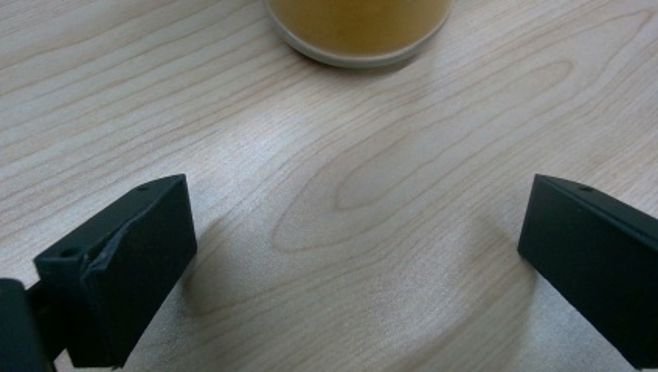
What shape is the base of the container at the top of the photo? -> The base of the container is round.
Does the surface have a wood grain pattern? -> Yes, the surface has a wood grain pattern.
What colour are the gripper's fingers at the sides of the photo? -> The gripper's fingers are black.
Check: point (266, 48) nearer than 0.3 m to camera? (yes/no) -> yes
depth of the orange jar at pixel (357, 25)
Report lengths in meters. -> 0.146
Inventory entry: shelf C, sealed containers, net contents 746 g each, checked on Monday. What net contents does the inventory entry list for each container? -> 746 g
